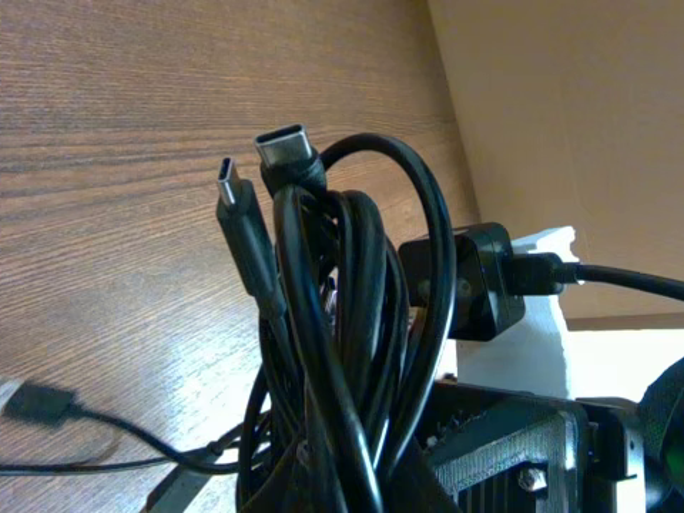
Of the spot at [241, 285] and the spot at [271, 116], the camera is farther from the spot at [271, 116].
The image puts the spot at [171, 270] at a depth of 0.277 m.
Measured from the camera, the spot at [133, 167] is 0.266 m away.
The spot at [592, 448] sits 0.145 m from the camera.
The camera is separated from the spot at [131, 227] by 0.259 m.
